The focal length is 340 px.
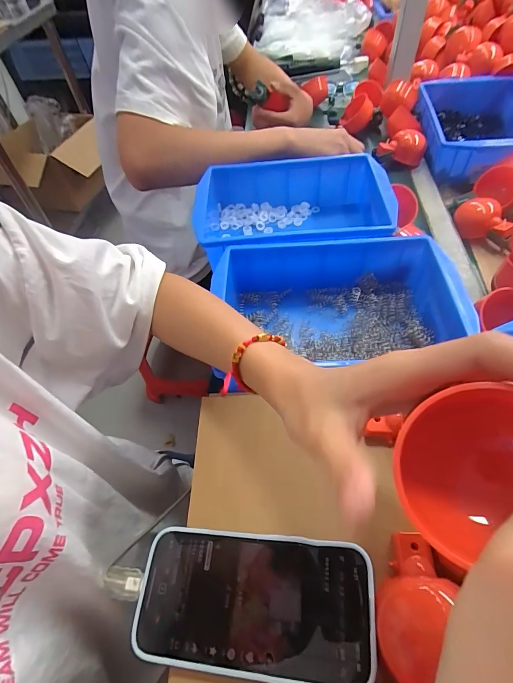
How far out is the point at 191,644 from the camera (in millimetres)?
197

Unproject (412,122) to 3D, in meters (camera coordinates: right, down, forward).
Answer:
(0.298, -0.410, 0.656)

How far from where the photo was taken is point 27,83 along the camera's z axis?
1.676m

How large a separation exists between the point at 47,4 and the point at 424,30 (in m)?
1.482

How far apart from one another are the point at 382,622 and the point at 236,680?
0.093 meters

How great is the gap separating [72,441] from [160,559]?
0.116 m

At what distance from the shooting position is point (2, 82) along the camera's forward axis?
5.336 feet

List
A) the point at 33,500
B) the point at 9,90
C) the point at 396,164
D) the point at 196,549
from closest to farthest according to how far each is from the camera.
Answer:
the point at 33,500 → the point at 196,549 → the point at 396,164 → the point at 9,90

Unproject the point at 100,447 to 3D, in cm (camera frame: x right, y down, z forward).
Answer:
(-13.3, 9.3, 28.8)

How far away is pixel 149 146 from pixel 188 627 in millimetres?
589

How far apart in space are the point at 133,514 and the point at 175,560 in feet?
0.350

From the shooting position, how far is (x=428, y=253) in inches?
15.34

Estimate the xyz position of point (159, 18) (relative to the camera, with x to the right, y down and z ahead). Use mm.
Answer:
(-128, -432, 493)

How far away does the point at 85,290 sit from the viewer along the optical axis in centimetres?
25.6

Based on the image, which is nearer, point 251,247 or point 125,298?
point 125,298

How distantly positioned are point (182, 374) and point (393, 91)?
0.858m

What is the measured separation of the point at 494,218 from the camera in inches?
18.87

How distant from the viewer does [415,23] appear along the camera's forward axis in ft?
2.585

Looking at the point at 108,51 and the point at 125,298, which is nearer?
the point at 125,298

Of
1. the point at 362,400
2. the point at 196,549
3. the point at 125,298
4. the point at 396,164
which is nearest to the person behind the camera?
the point at 362,400

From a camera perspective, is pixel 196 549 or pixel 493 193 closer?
pixel 196 549

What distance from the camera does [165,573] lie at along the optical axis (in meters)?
0.221

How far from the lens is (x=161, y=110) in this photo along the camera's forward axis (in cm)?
49.0
